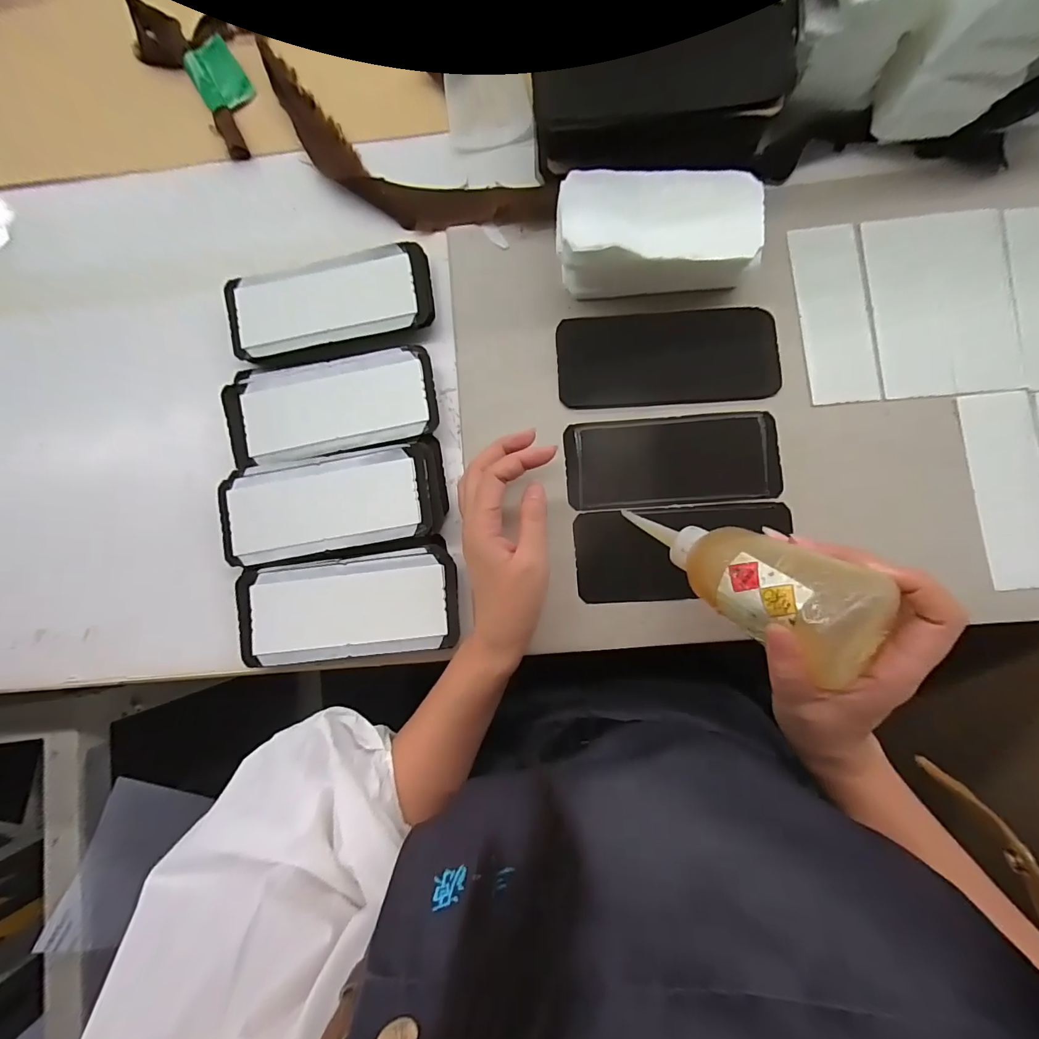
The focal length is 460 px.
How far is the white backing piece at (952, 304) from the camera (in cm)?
36.3
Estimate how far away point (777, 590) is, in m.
0.263
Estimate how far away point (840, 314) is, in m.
0.368
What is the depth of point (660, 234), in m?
0.327
